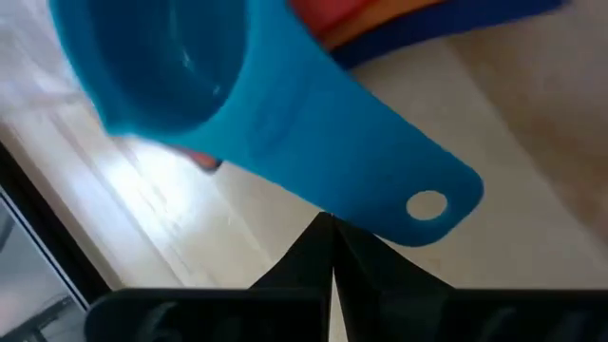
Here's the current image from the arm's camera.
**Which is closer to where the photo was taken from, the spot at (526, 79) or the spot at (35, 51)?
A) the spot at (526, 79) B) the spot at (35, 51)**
A)

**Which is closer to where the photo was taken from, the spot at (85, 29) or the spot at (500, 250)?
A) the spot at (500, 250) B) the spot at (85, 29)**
B)

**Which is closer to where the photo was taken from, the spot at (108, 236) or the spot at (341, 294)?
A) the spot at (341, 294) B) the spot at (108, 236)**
A)

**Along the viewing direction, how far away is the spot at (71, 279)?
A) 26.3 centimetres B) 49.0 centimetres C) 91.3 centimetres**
A)

